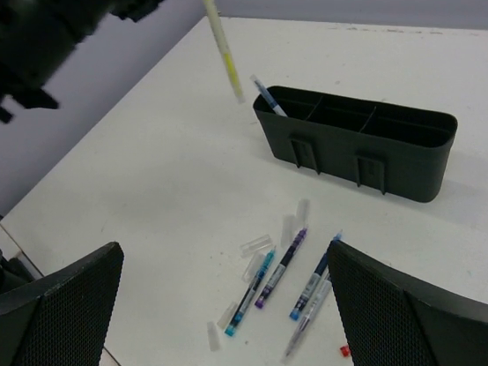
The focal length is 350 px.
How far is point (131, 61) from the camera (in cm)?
84.1
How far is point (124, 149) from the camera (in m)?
0.690
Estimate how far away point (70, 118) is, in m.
0.781
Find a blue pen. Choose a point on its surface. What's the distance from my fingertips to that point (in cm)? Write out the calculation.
Where the fingertips would meet: at (224, 242), depth ~ 14.9 cm
Blue pen: at (247, 300), depth ~ 41.2 cm
Forward = object depth - fingertip depth = 41.2 - 14.9 = 26.3 cm
Right of the fingertips ~ 2.5 cm
Down from the fingertips ~ 10.1 cm
Total distance = sqrt(forward**2 + right**2 + down**2) = sqrt(26.3**2 + 2.5**2 + 10.1**2) = 28.3 cm
